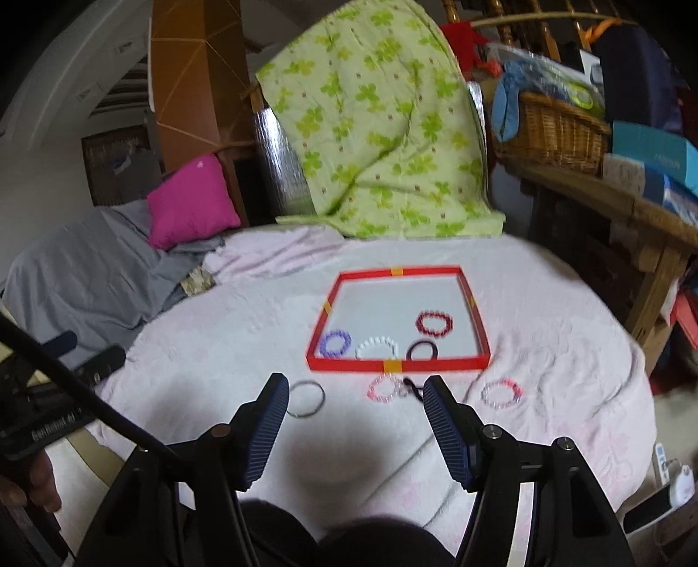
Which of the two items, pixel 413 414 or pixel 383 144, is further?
pixel 383 144

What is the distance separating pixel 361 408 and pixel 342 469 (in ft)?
0.285

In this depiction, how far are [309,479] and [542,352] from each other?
14.98 inches

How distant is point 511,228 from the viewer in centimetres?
104.6

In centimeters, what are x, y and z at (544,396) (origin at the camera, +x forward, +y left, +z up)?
(27.9, -25.7, -11.9)

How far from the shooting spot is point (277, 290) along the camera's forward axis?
0.641m

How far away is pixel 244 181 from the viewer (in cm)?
104.7

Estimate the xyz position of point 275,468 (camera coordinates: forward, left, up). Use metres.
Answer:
(0.275, 0.095, -0.195)

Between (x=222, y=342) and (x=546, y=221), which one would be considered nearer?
(x=222, y=342)

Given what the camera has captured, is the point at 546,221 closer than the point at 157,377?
No

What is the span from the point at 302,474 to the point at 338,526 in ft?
0.254

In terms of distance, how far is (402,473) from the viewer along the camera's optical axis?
0.249 m

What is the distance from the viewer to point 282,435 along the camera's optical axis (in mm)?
312

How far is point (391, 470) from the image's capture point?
25.6cm

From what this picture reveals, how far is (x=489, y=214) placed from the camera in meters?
0.819

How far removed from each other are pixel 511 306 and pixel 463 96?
876 mm

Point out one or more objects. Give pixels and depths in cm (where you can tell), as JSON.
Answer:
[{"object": "pink bracelet", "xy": [386, 389]}, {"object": "tray", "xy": [349, 364], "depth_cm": 37.2}, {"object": "pink-white bracelet", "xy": [502, 393]}, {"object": "silver bangle", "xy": [308, 399]}]

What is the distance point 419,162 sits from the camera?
0.915 meters
